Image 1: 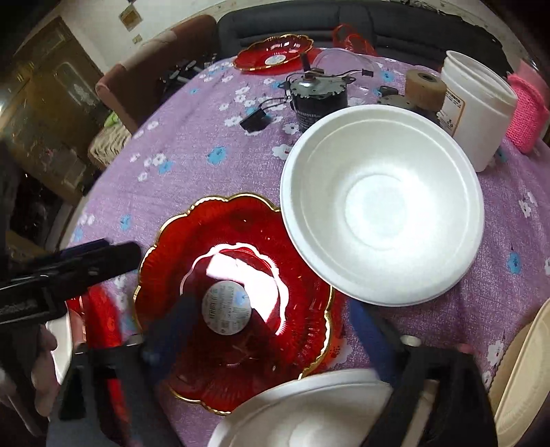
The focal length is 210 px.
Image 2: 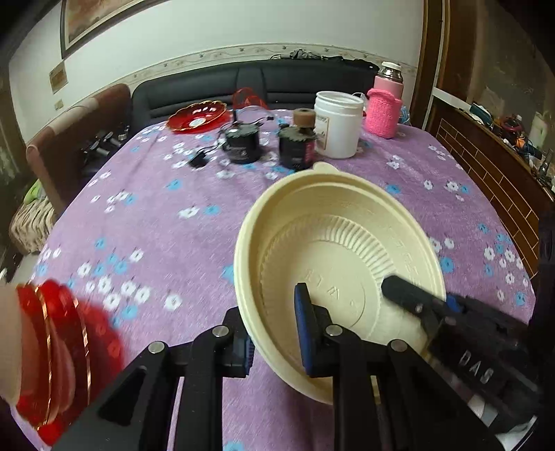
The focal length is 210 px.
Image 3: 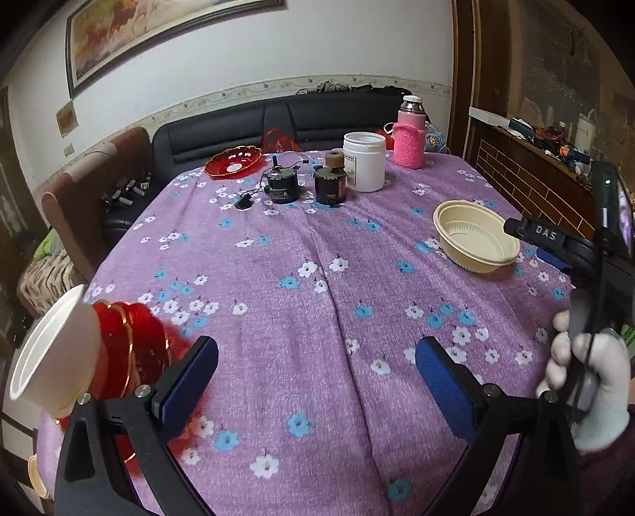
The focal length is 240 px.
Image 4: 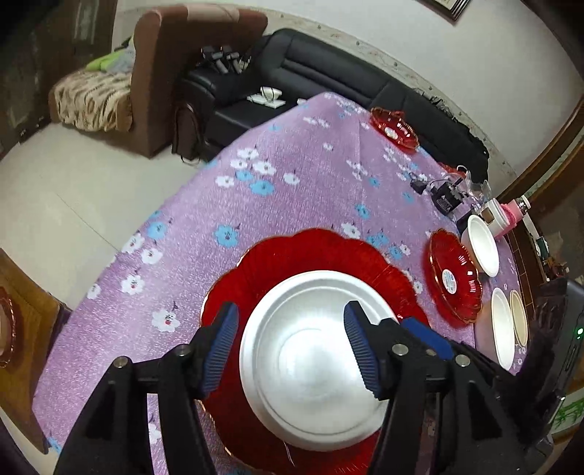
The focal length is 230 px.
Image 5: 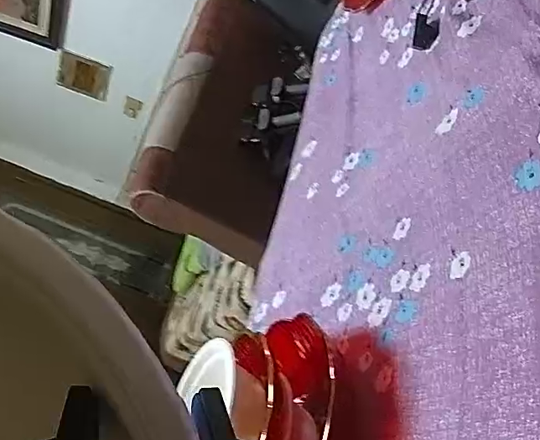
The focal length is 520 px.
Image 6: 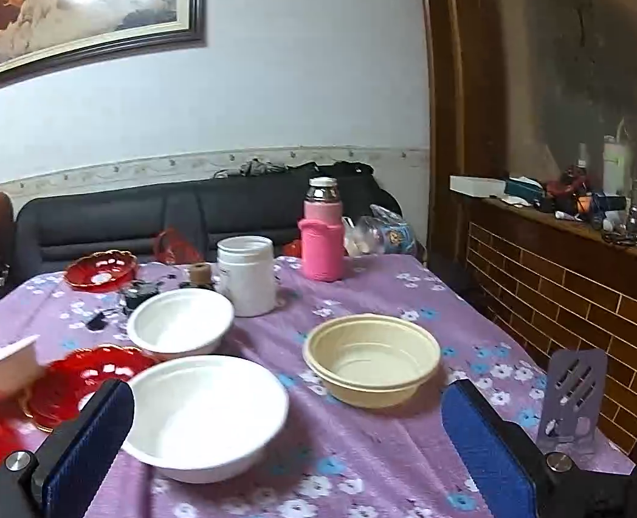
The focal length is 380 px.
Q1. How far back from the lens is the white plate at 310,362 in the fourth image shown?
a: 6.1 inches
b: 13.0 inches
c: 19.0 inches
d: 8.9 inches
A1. a

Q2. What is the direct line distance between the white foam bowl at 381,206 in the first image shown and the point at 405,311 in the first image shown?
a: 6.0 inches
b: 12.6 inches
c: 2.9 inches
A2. c

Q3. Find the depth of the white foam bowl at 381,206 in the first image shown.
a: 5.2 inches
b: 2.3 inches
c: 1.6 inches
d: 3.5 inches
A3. a

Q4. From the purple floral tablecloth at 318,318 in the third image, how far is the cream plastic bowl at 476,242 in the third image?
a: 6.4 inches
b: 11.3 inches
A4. b

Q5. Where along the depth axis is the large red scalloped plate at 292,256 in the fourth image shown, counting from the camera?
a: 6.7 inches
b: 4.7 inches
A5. a

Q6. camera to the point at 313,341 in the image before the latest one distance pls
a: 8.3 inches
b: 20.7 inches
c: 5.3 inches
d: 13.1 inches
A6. d

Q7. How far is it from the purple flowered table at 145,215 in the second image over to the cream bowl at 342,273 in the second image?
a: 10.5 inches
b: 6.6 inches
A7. a

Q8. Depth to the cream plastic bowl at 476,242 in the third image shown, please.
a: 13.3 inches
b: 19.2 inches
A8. a

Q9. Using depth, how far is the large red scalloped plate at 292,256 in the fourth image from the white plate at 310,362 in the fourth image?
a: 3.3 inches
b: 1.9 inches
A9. a

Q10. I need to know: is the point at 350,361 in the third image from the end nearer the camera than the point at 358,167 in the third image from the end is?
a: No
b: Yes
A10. b

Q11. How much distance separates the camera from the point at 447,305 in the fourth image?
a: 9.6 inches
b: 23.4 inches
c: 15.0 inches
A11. a

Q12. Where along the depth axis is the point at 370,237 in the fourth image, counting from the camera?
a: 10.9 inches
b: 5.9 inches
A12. a

